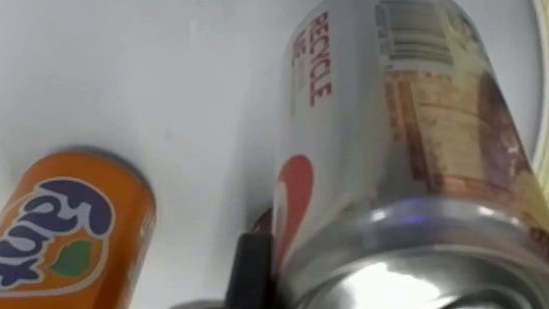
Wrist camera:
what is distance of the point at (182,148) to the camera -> 29.1 centimetres.
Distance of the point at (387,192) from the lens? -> 13.4 centimetres.
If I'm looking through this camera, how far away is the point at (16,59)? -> 27.5 centimetres.
